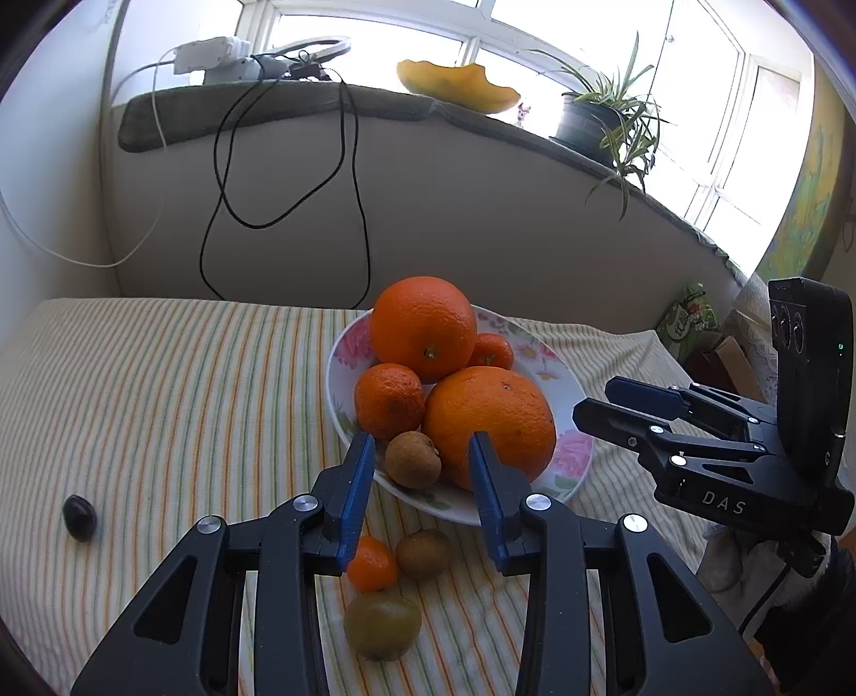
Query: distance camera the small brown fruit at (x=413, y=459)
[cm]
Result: 13.3 cm.
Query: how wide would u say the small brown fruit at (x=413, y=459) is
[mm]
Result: 25 mm.
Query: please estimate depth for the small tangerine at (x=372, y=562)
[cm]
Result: 12.1 cm.
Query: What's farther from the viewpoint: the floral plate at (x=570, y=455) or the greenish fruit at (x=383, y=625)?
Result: The floral plate.
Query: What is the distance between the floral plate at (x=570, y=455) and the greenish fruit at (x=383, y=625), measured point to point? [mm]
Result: 145 mm.
